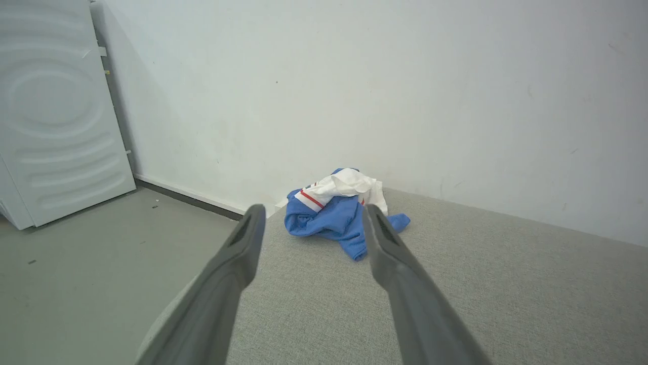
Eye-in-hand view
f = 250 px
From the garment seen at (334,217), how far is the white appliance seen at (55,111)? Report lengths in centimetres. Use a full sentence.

The vector from the garment seen at (334,217) to the white appliance seen at (55,111) has a length of 130.2 cm.

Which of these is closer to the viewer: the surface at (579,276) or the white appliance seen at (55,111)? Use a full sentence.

In this photo, of the surface at (579,276) and the white appliance seen at (55,111), the one closer to the camera is the surface at (579,276).

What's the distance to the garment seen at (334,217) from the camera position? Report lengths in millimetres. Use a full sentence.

Measured from the camera, the garment seen at (334,217) is 355 mm away.

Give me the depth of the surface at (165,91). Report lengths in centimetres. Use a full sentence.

The distance between the lens and the surface at (165,91) is 102.7 cm.

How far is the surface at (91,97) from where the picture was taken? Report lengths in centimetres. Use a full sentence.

In camera coordinates, the surface at (91,97) has a depth of 106.4 cm.

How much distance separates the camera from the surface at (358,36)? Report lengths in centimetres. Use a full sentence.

Seen from the camera, the surface at (358,36) lies at a depth of 62.7 cm.

